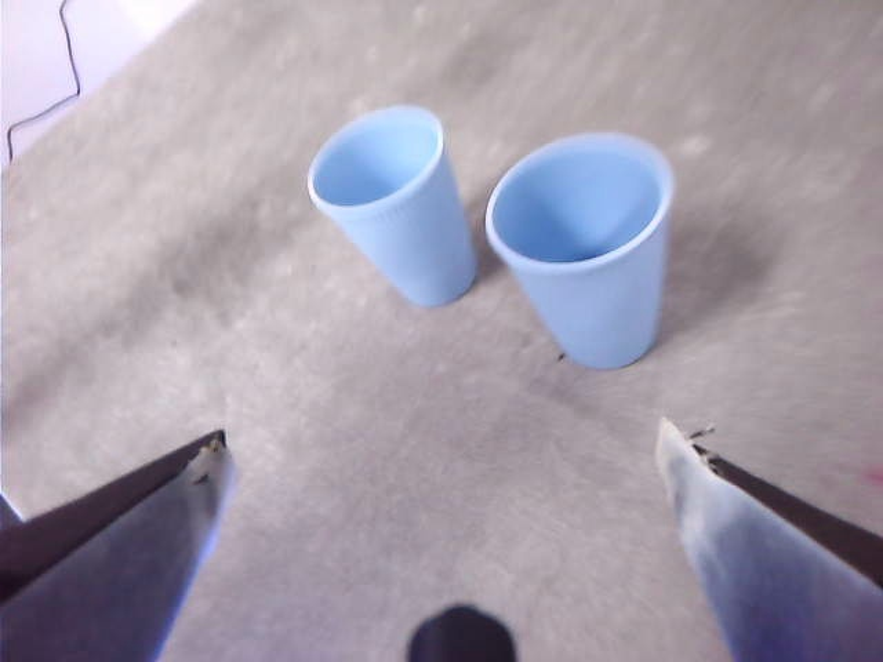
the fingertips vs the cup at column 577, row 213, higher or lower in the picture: lower
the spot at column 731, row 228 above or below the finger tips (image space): above
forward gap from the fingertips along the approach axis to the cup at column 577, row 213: 21.2 cm
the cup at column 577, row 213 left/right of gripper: right
